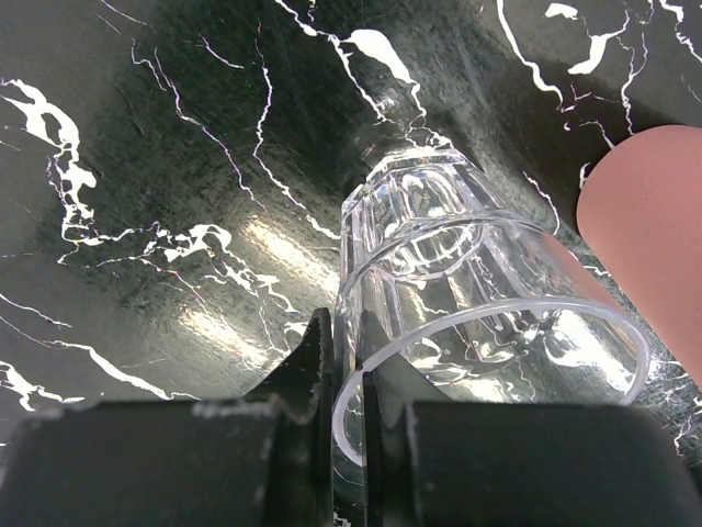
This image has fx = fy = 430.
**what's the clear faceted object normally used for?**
holding drinks

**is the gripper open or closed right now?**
It's mostly closed, with its fingertips pinched on the rim of a clear cup.

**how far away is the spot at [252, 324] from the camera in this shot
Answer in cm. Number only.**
21.1

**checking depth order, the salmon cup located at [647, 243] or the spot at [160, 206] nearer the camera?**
salmon cup located at [647, 243]

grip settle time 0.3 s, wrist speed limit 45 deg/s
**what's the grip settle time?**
0.3 s

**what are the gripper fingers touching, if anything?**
the wall of a clear cup

